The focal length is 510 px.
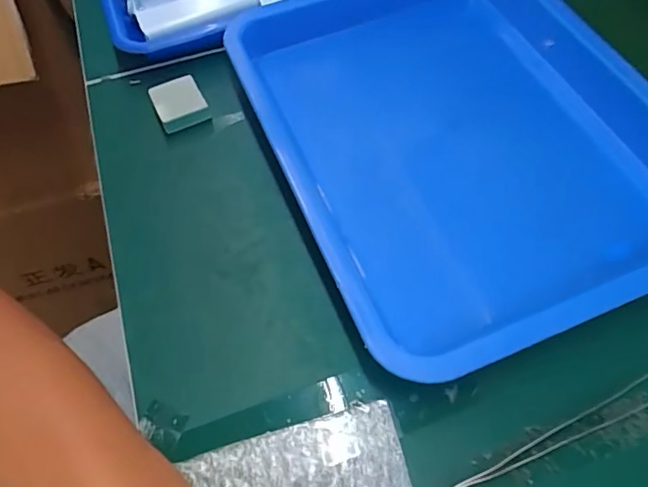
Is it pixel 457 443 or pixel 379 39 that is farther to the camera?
pixel 379 39

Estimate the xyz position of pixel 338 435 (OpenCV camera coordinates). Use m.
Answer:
(0.008, 0.105, 0.278)

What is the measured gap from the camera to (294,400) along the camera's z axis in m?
0.290

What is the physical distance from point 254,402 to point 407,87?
12.58 inches

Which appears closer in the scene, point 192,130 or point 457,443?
point 457,443

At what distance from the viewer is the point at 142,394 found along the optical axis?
29.5 centimetres

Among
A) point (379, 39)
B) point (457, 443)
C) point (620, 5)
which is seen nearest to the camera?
point (457, 443)

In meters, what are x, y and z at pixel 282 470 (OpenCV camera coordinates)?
(-0.022, 0.121, 0.271)

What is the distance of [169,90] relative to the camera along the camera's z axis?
1.309 ft

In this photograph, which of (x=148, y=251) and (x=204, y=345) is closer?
(x=204, y=345)

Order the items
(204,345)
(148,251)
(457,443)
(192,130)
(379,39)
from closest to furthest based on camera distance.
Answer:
(457,443)
(204,345)
(148,251)
(192,130)
(379,39)

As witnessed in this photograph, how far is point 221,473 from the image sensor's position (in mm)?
271

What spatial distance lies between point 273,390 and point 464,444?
0.361 ft

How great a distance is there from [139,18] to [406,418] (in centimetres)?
38.0

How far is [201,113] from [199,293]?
0.479ft

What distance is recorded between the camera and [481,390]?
29.0 centimetres

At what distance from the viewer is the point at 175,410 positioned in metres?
0.291

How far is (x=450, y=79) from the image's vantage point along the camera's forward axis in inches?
18.27

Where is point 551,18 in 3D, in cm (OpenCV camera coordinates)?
(18.5, -18.3, 41.3)

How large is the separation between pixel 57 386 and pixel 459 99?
15.57 inches

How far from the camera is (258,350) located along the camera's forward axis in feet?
1.019

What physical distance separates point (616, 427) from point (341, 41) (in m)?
0.355

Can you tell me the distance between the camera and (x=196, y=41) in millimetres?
422
